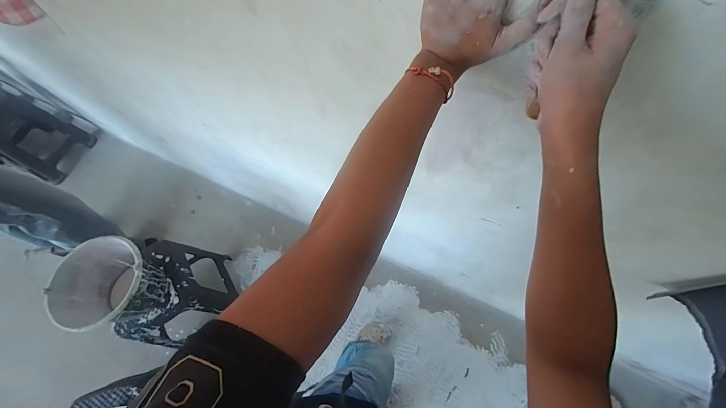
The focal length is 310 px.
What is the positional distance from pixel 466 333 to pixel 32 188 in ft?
5.822

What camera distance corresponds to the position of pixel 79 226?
1354 mm

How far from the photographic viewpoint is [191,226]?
65.77 inches

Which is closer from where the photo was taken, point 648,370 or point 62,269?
point 62,269

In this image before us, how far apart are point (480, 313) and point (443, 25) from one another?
1.237m

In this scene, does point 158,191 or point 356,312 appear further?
point 158,191

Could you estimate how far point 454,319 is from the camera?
135.5cm

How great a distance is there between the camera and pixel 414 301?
1402mm

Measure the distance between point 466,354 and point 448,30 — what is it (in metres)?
1.297

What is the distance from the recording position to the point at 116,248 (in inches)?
40.57

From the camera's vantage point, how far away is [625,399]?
1.208 meters

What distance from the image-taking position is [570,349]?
0.302 m

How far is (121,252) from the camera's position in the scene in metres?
1.045

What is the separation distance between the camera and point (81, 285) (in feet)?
3.222

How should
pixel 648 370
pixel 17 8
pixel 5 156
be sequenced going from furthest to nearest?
pixel 5 156, pixel 648 370, pixel 17 8

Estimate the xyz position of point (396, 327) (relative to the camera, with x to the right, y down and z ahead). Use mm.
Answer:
(149, 544, 1377)

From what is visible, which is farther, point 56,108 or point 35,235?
point 56,108

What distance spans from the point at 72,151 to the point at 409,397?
225.7cm

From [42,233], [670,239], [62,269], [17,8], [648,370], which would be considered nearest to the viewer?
[670,239]

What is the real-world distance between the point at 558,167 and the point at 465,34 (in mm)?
171

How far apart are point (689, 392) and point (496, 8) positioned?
1396 millimetres

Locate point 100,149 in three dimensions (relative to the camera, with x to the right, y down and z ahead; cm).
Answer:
(-160.6, -33.6, 191.8)

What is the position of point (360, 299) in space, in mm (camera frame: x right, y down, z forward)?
(-13, 433, 1424)
